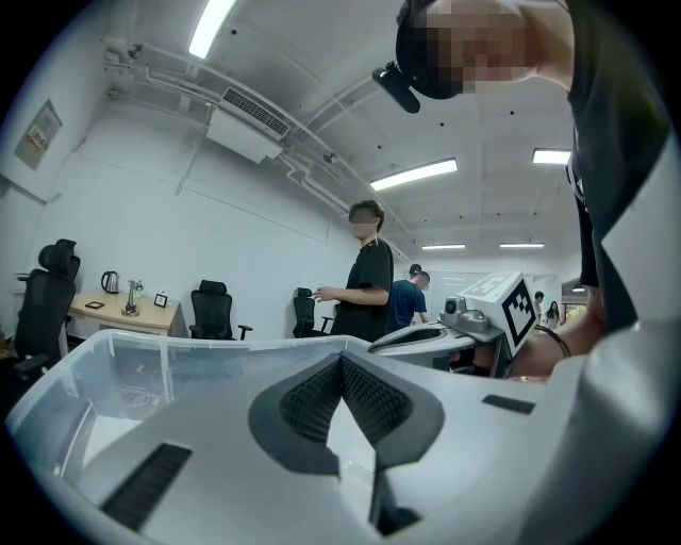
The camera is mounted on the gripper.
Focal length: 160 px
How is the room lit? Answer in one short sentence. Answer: The room is brightly lit by long white ceiling lights.
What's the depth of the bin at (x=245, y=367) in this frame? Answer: Roughly 1 foot from the viewpoint.
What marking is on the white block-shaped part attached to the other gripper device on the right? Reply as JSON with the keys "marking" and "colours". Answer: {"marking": "square fiducial tag pattern", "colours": ["black", "white"]}
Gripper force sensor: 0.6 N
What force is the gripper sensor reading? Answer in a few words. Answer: 0.6 N
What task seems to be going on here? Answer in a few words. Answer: Handling items in a plastic bin with hand-held grippers
